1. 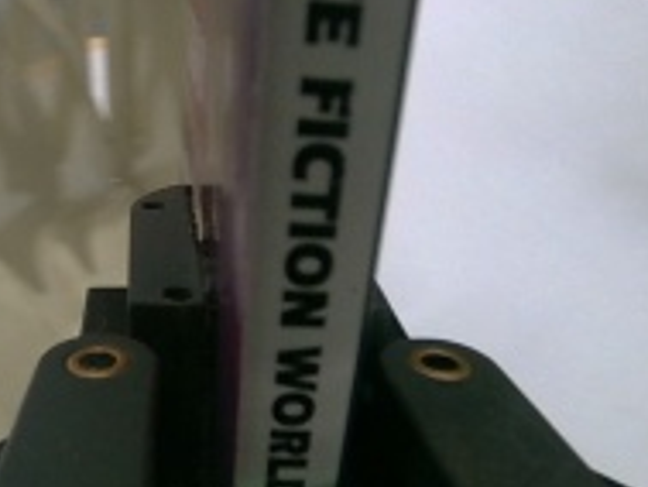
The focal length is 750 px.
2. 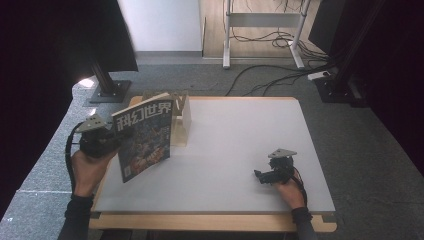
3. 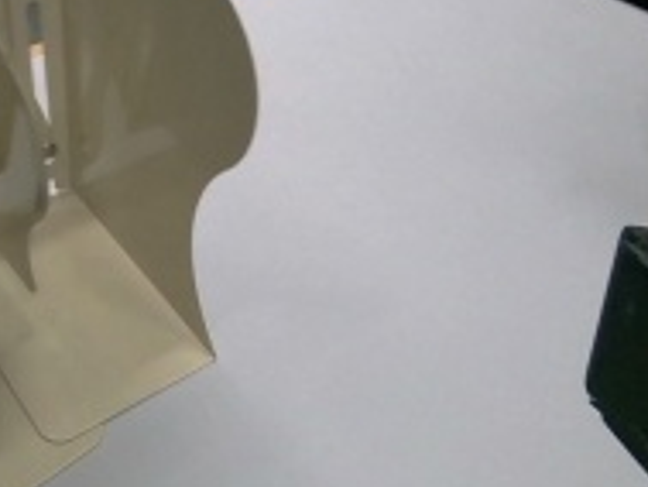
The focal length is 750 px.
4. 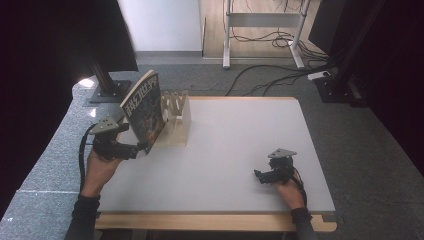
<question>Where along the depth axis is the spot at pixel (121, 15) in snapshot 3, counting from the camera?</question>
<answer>11.1 inches</answer>
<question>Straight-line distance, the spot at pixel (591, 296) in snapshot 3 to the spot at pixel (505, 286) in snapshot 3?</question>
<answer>1.7 inches</answer>
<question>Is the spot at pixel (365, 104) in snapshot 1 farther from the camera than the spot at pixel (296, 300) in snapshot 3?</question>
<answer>No</answer>
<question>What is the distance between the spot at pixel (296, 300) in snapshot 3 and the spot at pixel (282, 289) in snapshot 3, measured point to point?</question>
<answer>0.4 inches</answer>
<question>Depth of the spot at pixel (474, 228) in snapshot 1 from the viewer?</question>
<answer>17.8 inches</answer>
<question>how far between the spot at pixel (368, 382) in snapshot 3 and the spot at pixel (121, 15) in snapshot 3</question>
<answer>7.5 inches</answer>
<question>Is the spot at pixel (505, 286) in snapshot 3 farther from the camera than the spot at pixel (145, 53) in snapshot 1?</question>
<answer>Yes</answer>
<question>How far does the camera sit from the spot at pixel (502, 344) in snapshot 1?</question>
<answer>15.5 inches</answer>
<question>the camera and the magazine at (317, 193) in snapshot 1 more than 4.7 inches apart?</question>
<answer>No</answer>
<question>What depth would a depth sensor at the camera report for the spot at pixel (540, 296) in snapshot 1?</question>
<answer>16.6 inches</answer>
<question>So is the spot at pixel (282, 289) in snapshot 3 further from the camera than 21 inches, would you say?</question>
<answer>No</answer>
